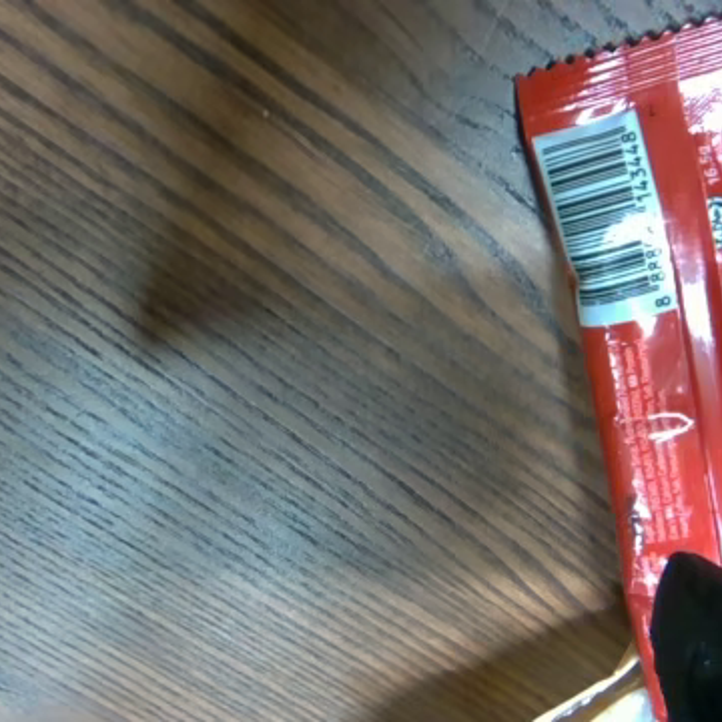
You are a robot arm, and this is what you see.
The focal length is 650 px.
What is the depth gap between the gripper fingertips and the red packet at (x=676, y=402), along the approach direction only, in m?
0.030 m.
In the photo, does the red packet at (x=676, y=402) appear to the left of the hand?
No.
